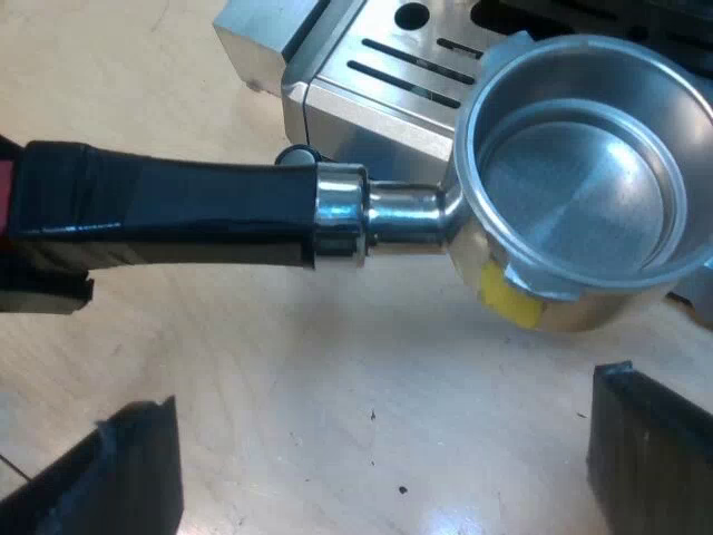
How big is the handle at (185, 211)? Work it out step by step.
Actual size: about 6.9 cm
Edges: (10, 205), (313, 217)
Apparent size = sqrt((313 - 10)^2 + (217 - 205)^2) = 303 px
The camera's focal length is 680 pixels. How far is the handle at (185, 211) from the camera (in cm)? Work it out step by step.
Depth = focal length * actual size / apparent size = 680 * 6.9 / 303 = 15.5 cm
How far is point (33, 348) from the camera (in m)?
0.40
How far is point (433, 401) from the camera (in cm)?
34.5
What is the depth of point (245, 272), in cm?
39.1
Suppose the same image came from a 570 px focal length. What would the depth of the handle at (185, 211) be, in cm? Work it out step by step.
Depth = focal length * actual size / apparent size = 570 * 6.9 / 303 = 13.0 cm
